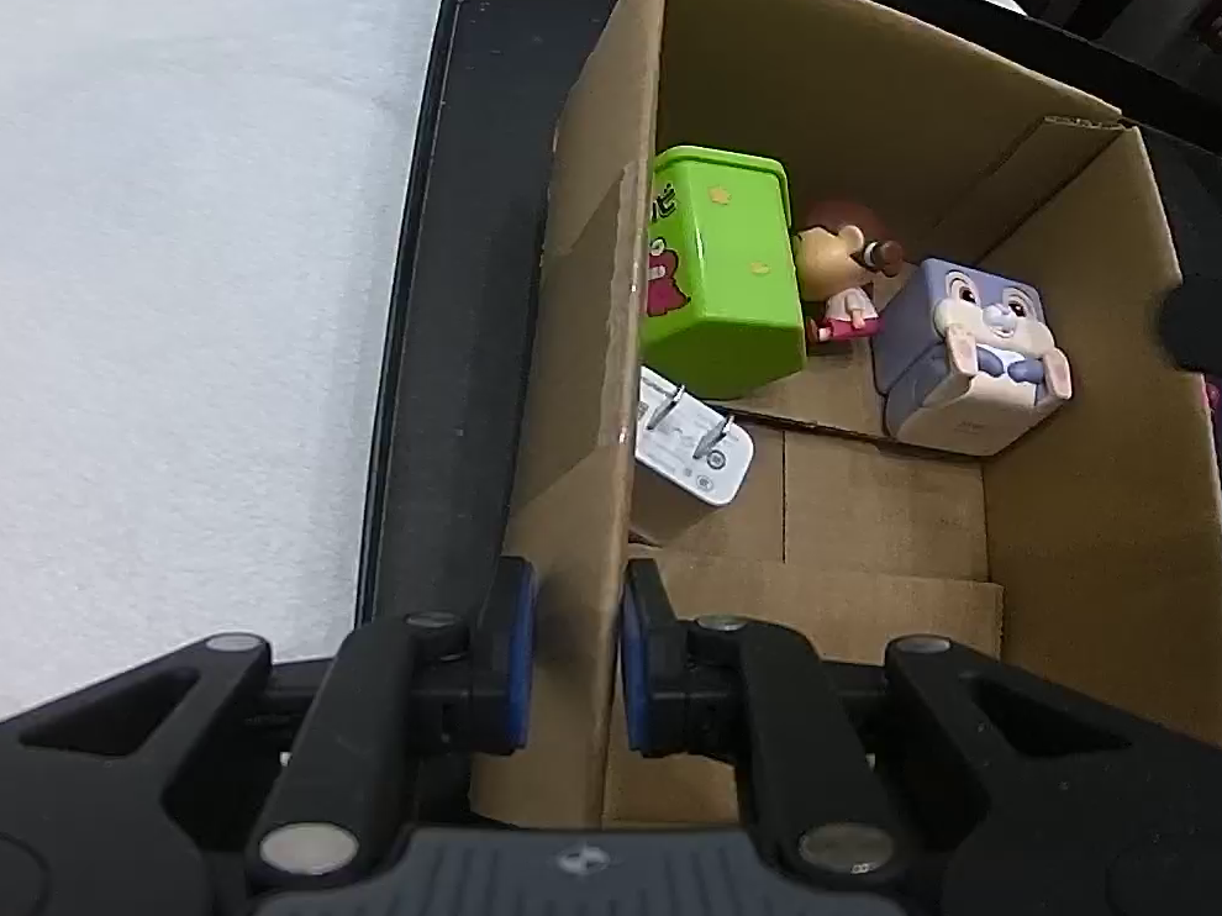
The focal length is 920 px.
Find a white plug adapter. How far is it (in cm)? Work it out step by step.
Position in the image: (695, 458)
Endpoints: (660, 477), (705, 403)
Apparent size = √((705 − 660)² + (477 − 403)²) = 87 px
True size ≈ 2.0 cm
Depth = focal length × true size / apparent size = 920 × 2.0 / 87 = 21.1 cm
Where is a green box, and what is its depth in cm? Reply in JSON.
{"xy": [725, 277], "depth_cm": 21.7}
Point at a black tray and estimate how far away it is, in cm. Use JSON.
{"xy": [454, 277], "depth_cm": 26.6}
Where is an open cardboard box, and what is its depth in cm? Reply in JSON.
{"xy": [1133, 401], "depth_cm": 21.5}
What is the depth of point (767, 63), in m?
0.235
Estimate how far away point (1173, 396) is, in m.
0.202
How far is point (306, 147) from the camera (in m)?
0.275
